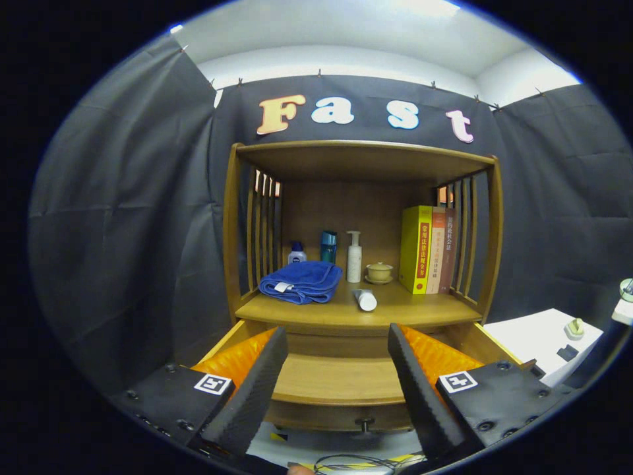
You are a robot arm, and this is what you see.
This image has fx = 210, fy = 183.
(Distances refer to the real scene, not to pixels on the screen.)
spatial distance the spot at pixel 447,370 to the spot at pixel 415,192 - 81.0 centimetres
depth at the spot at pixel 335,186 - 80.4 centimetres
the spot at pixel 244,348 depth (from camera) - 11.0 centimetres
